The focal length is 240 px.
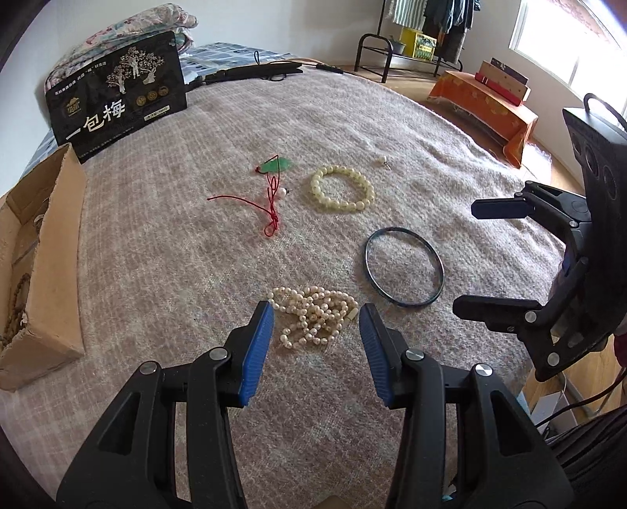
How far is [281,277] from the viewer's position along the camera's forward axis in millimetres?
160

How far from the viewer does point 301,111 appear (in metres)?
0.303

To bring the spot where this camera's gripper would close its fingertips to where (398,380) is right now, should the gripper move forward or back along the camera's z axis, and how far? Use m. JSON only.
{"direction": "back", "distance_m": 0.067}

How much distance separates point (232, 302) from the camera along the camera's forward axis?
0.480ft

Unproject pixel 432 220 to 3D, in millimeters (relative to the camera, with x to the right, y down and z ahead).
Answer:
(111, -25, 207)

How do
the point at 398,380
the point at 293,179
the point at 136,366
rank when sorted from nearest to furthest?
the point at 398,380
the point at 136,366
the point at 293,179

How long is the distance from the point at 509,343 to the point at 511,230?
0.146 metres

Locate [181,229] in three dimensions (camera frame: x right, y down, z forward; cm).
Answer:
(-10.7, -1.4, 17.3)

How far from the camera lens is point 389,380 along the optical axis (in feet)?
0.210

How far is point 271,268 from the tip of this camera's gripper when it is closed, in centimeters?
4.8

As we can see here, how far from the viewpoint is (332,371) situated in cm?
12.8

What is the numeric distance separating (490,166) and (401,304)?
0.955ft

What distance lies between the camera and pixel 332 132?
0.273m

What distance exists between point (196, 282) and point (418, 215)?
0.634ft

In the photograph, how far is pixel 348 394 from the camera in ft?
0.398

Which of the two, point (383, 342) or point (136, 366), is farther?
point (136, 366)

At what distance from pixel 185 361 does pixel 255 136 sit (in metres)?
0.242

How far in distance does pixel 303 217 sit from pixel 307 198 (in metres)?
0.022

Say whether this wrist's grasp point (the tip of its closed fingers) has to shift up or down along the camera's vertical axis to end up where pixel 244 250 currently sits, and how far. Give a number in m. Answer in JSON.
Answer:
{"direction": "up", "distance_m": 0.033}

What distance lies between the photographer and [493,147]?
1.113 meters

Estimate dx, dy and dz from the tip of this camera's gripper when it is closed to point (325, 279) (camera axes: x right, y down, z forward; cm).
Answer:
(0.8, -1.3, 3.2)

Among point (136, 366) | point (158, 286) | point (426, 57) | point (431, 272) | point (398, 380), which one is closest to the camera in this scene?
point (398, 380)

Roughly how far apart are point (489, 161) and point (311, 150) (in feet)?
0.974

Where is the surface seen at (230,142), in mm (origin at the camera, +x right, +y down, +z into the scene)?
(-97, -120, 247)

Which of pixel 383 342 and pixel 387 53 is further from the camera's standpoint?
pixel 387 53

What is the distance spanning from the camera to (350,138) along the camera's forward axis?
0.889ft

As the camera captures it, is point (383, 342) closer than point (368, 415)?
Yes
